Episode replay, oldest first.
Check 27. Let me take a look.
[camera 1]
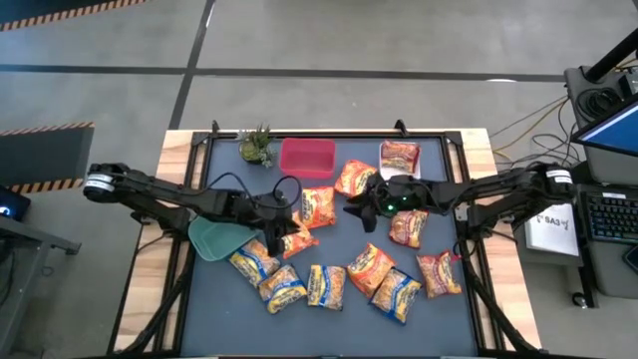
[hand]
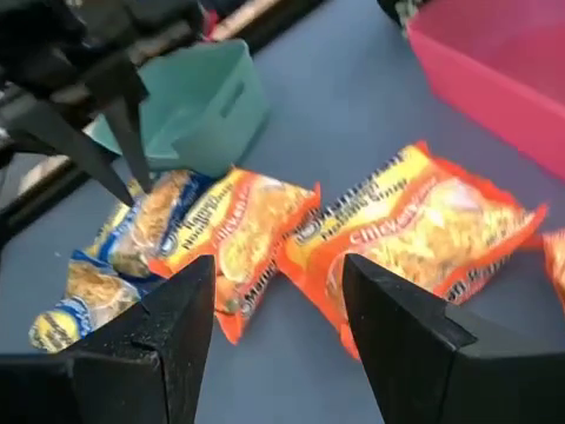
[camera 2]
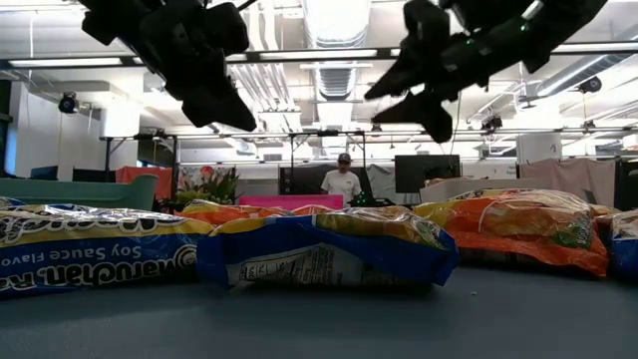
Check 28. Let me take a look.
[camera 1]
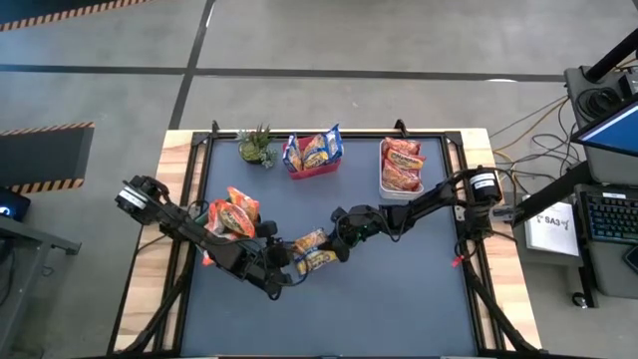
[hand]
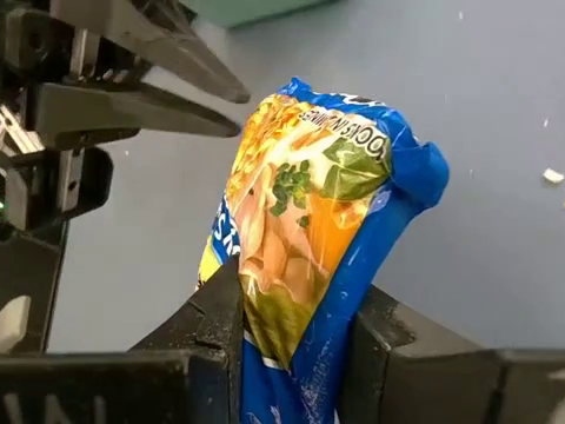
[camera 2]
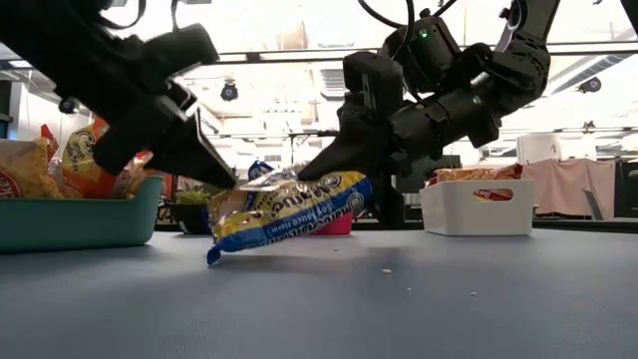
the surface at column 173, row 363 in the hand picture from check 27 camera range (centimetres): 6.5
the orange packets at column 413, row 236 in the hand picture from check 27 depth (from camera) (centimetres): 23.0
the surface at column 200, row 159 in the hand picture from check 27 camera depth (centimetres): 38.1
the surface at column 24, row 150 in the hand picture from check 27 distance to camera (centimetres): 24.5
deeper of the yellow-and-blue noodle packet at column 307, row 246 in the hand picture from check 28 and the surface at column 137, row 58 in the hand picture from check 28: surface at column 137, row 58 in the hand picture from check 28
